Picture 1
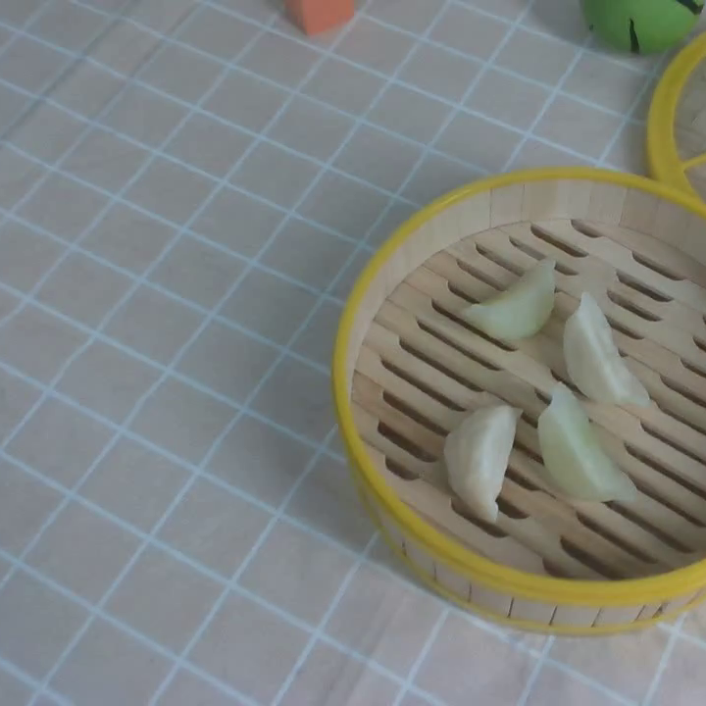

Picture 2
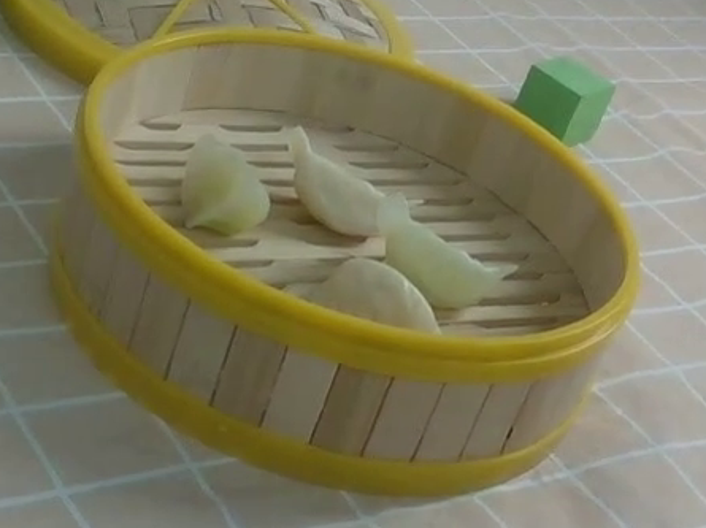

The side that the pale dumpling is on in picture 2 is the left.
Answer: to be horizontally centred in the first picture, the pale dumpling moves left.
